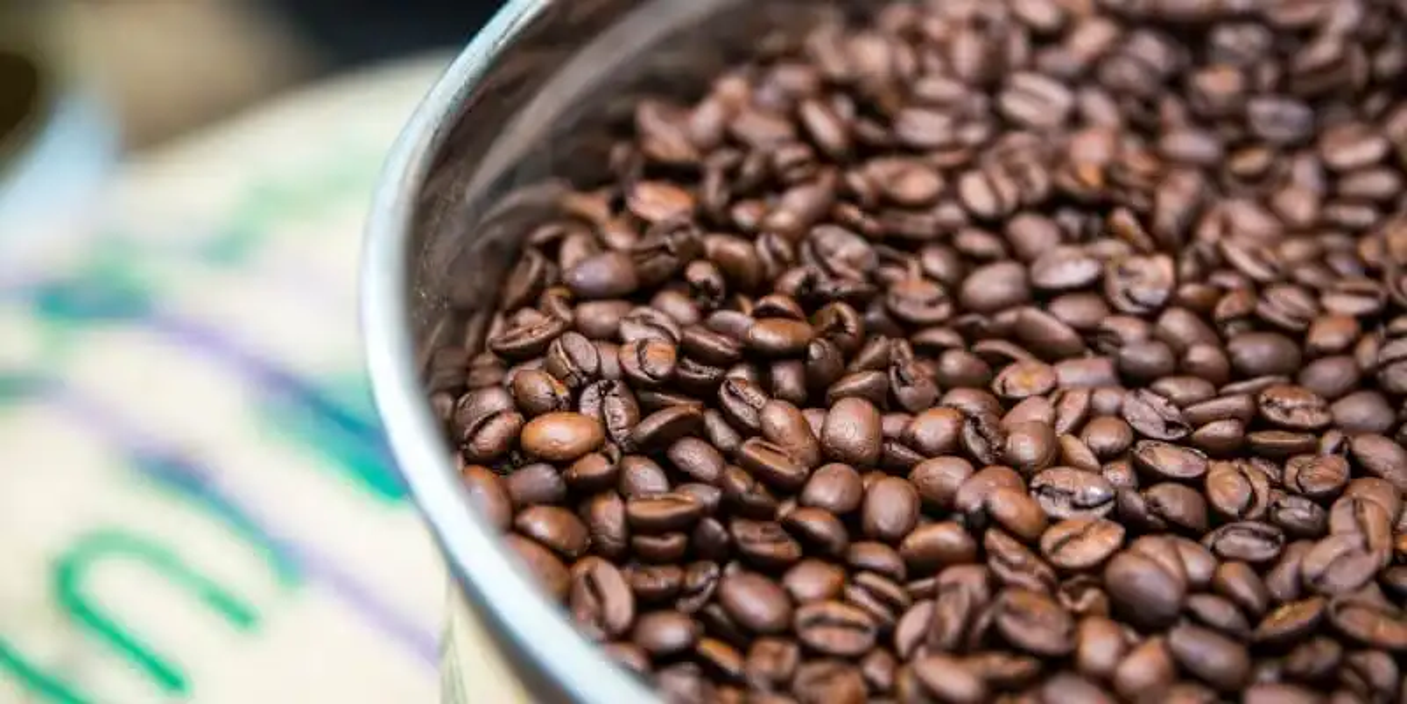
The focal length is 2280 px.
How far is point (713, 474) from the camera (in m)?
0.29
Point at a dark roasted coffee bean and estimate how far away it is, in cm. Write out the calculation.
Position in the image: (1246, 541)
Edge pixels: (1202, 541), (1284, 542)
Size in the image = sqrt((1284 - 1202)^2 + (542 - 541)^2) = 82 px
Physical size ≈ 1.0 cm
Depth = focal length * physical size / size in the image = 2280 * 1.0 / 82 = 27.8 cm
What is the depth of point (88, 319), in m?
0.38
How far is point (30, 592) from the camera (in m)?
0.34
